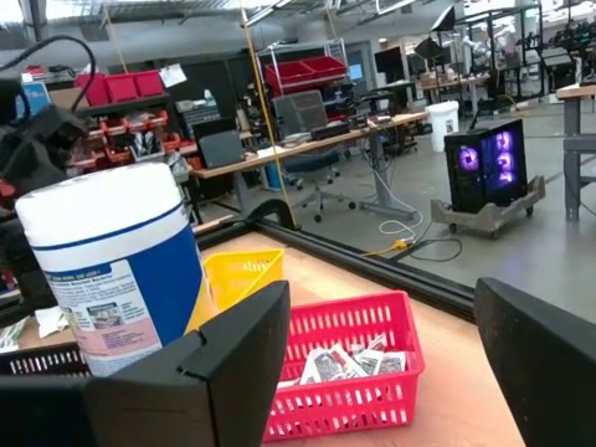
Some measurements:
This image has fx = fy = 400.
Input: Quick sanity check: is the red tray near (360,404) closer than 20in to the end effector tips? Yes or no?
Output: Yes
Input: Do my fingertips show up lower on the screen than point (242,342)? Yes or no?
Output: No
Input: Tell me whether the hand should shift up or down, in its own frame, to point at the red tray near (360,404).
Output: Down
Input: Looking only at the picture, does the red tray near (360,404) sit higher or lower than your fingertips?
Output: Lower
